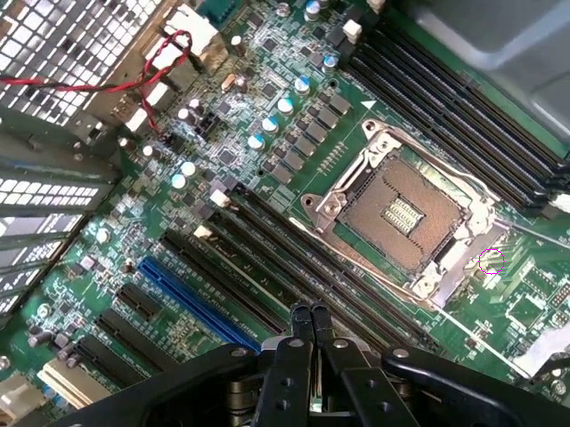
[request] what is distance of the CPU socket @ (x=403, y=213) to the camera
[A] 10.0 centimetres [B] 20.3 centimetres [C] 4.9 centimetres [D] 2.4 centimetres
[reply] [B]
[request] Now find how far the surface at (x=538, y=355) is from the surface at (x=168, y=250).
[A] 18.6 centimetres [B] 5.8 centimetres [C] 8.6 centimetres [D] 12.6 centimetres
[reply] [A]
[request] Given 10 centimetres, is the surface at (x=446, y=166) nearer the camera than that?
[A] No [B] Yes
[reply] [A]
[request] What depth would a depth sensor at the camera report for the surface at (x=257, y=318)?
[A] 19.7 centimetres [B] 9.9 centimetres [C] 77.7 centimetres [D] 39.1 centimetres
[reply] [A]
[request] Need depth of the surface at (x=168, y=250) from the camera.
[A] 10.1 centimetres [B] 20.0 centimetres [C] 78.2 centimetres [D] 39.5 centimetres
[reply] [B]
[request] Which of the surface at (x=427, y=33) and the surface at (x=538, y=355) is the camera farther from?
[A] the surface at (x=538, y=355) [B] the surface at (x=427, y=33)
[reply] [B]
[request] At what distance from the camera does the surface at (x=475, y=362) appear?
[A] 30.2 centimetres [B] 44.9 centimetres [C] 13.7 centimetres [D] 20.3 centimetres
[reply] [D]
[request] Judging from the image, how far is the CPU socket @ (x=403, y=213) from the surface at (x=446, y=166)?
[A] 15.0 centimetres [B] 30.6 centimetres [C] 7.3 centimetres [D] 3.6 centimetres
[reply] [D]
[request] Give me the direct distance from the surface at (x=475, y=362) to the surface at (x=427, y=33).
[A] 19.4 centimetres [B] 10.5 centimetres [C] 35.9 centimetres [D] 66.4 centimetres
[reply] [A]
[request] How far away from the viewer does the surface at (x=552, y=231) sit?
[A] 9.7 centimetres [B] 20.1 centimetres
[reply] [B]
